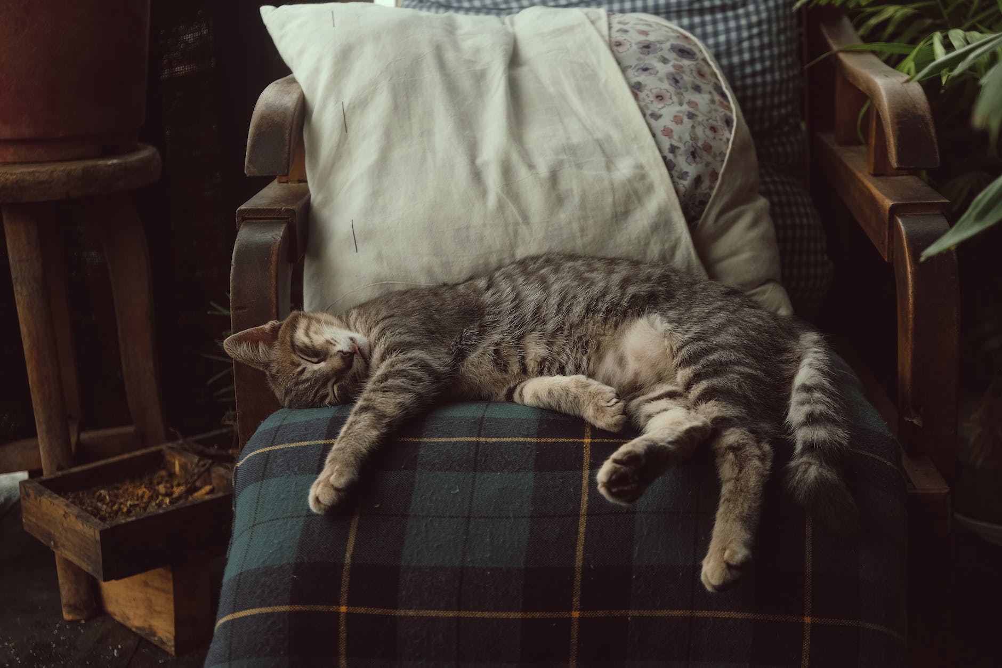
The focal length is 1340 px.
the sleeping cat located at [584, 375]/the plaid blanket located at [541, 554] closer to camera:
the plaid blanket
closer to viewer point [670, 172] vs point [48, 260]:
point [670, 172]
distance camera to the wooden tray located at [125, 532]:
4.5 feet
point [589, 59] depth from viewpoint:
4.4 feet
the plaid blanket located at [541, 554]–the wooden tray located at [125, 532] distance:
1.8 feet
